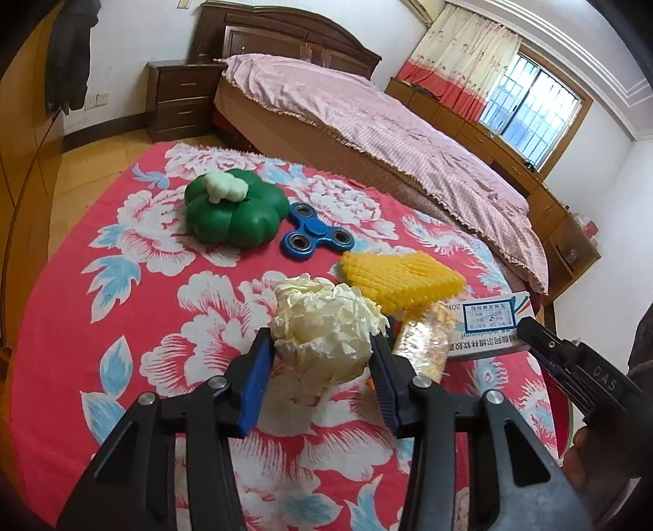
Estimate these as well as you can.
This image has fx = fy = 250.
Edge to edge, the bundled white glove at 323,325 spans forty-seven millimetres.
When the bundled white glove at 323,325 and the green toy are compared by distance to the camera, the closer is the bundled white glove.
